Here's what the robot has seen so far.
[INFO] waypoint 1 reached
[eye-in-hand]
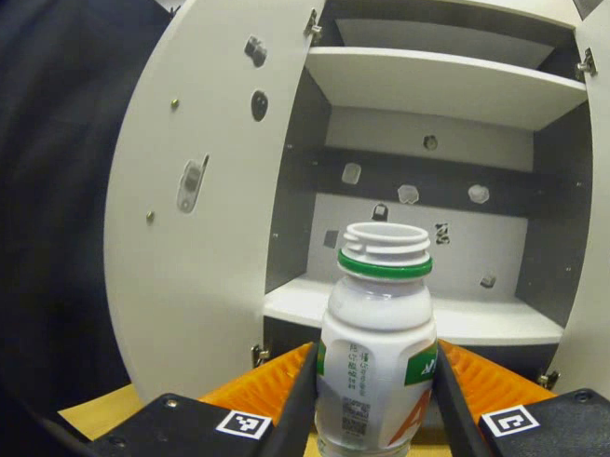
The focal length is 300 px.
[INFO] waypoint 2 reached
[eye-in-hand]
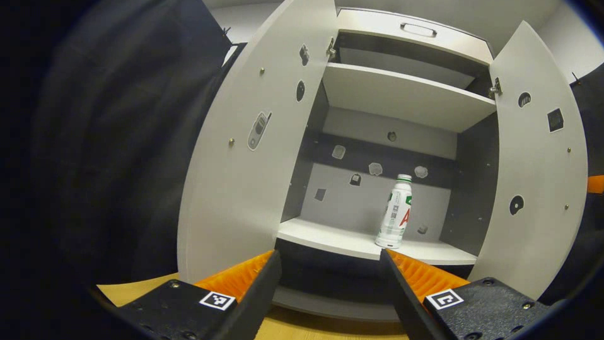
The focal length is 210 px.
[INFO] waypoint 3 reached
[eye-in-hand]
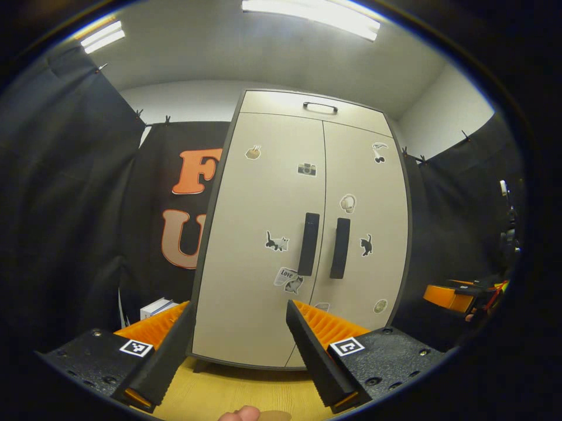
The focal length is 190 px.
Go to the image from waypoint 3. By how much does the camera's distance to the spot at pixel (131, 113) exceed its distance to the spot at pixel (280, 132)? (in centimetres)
Around 21.2 cm, I think.
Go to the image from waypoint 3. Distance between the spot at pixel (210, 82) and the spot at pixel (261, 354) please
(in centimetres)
approx 253.9 cm
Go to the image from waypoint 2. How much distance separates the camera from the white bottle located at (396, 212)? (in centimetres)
40.6 cm or so.
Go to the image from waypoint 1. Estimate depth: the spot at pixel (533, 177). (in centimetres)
It's about 50.2 cm away.
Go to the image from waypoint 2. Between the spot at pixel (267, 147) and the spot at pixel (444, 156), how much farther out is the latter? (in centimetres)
The spot at pixel (444, 156) is 28.7 cm farther back.
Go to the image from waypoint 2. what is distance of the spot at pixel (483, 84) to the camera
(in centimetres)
Estimated at 34.9 cm.
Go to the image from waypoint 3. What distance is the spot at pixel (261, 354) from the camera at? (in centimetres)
Close to 31.0 cm.
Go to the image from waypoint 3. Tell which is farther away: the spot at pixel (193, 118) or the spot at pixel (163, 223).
That's the spot at pixel (193, 118).
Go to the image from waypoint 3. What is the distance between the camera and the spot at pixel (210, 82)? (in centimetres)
Approximately 157.4 cm.
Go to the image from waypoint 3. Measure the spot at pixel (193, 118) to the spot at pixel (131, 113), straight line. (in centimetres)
roughly 42.2 cm
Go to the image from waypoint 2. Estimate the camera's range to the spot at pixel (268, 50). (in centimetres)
The depth is 20.0 cm.
